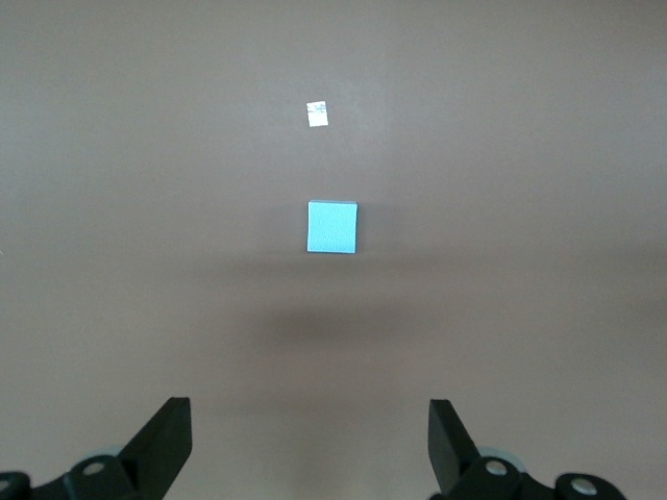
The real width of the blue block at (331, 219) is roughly 0.058 m.
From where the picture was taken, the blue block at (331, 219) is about 0.502 m away.
